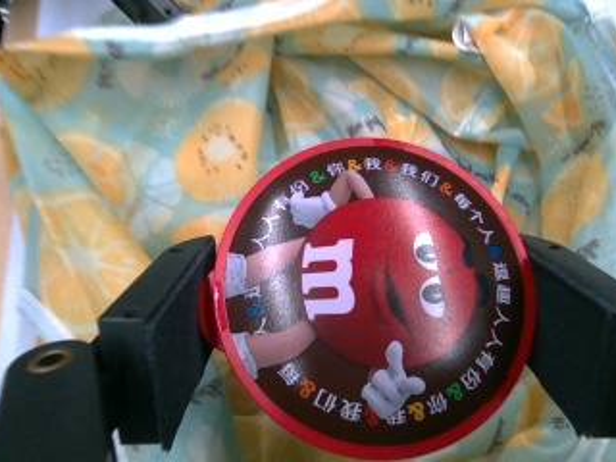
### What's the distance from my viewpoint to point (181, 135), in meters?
~0.189 m

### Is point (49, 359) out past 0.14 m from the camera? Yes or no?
no

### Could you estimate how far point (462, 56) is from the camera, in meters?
~0.186 m

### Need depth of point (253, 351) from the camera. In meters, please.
~0.079 m

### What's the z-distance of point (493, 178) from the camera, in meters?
~0.201 m

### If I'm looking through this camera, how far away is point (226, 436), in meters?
~0.119 m

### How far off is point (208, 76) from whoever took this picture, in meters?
~0.187 m

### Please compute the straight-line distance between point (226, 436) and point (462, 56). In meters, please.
~0.179 m

